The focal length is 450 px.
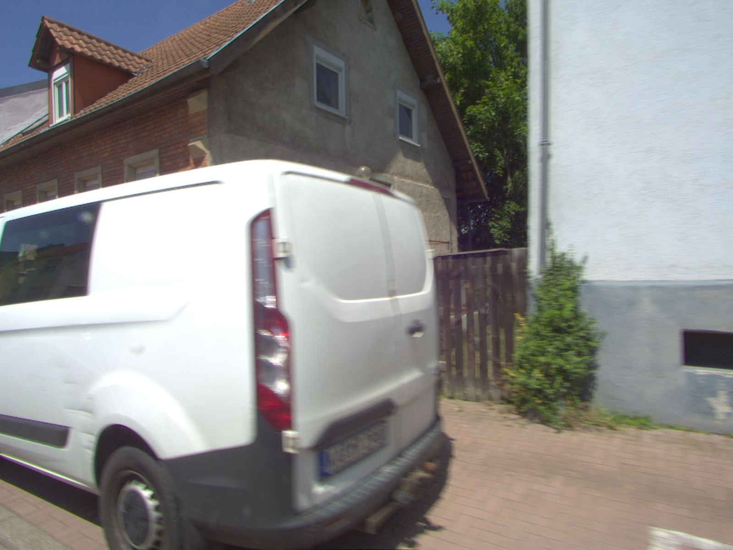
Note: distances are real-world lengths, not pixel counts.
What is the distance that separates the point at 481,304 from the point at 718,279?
209 cm

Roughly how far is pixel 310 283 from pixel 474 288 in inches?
136

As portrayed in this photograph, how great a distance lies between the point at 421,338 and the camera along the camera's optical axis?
8.69 feet

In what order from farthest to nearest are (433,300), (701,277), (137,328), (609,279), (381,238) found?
(609,279) → (701,277) → (433,300) → (381,238) → (137,328)

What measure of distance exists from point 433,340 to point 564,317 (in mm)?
1982

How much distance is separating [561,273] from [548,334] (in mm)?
636

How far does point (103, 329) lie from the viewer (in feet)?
7.37

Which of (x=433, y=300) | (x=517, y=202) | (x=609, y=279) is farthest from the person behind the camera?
(x=517, y=202)

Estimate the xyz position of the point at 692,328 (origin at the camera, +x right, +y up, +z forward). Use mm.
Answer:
(2754, -434, 3806)

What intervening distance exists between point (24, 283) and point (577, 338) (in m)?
4.45

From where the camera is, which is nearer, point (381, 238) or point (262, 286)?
point (262, 286)

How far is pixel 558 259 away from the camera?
448 cm

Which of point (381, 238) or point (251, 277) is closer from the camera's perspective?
point (251, 277)

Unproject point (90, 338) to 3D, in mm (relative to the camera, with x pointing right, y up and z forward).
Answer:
(-1428, -318, 2310)

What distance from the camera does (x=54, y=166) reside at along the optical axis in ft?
35.8

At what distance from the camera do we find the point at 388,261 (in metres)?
2.39

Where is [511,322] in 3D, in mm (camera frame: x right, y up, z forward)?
(1552, -495, 4819)

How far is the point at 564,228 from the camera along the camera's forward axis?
448 centimetres

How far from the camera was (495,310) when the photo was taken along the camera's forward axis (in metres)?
4.91

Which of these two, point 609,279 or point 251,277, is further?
point 609,279

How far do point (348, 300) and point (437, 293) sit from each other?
103 centimetres

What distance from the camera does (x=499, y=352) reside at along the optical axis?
15.9 feet

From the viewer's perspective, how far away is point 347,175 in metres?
2.28
